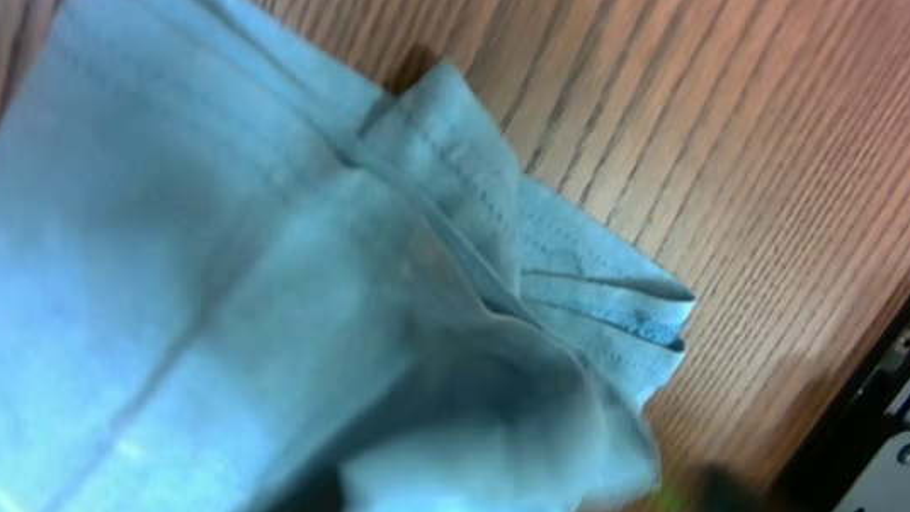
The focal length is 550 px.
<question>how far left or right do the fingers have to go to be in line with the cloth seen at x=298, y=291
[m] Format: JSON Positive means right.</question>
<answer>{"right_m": -0.058}</answer>
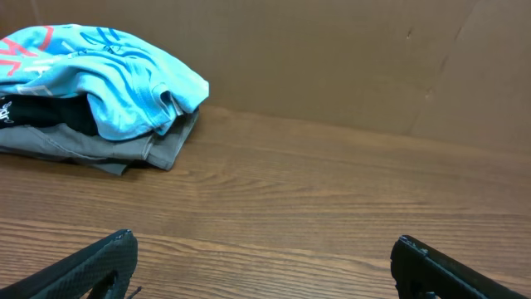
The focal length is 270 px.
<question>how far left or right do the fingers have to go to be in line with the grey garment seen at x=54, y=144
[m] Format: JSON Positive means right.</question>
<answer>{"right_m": -0.258}</answer>
